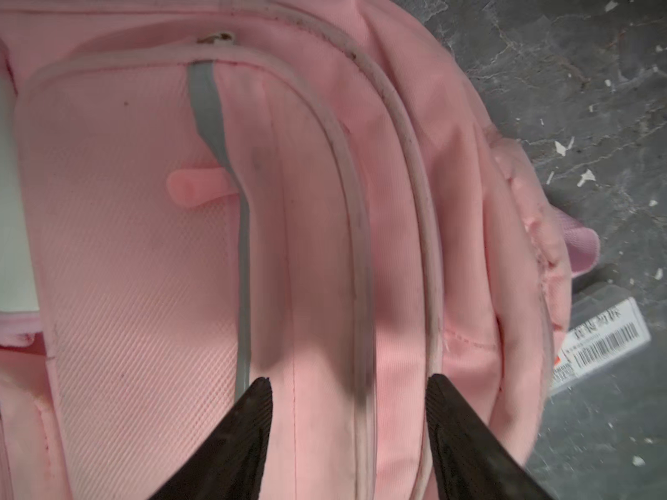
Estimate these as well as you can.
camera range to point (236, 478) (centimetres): 7.9
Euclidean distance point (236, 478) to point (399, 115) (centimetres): 12.0
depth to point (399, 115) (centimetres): 10.4
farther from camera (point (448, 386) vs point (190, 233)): point (190, 233)
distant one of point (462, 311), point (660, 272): point (660, 272)
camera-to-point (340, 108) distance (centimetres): 10.5
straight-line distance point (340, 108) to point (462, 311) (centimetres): 9.1
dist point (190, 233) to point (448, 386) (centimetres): 10.7
